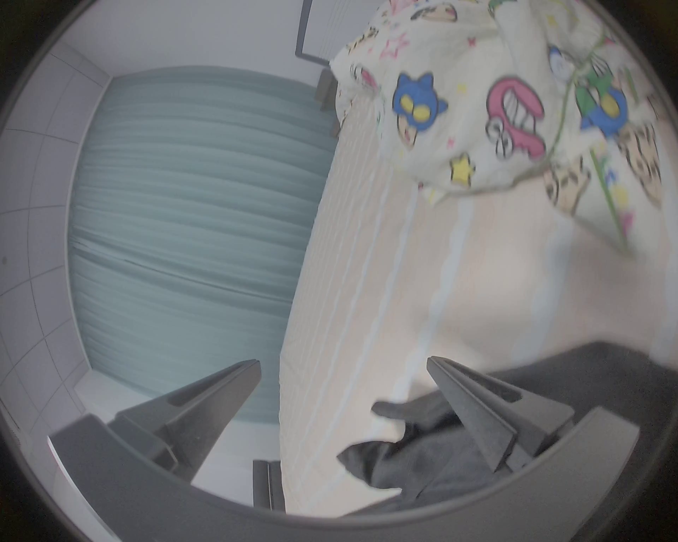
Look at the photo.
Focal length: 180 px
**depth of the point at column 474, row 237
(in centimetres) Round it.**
12

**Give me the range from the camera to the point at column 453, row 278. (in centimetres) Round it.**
13

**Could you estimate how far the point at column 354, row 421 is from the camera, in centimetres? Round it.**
20

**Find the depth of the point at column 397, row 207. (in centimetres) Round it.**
23

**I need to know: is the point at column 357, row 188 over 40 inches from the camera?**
no

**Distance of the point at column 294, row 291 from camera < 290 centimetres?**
yes

